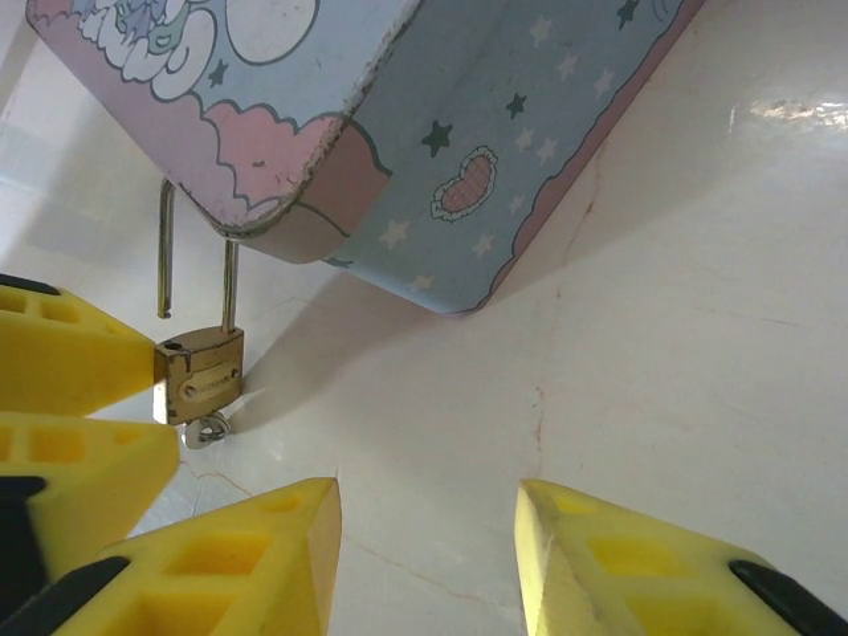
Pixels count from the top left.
For the next grasp on the key @ column 206, row 427, shift left or shift right? left
For the next grasp on the padlock @ column 198, row 378, shift left or shift right? left
Robot, how far forward along the approach axis is the padlock @ column 198, row 378 from your fingertips, in centimetres? approximately 7.0 centimeters
What is the remaining forward travel for the fingers to reach the key @ column 206, row 427, in centimetres? approximately 7.3 centimeters
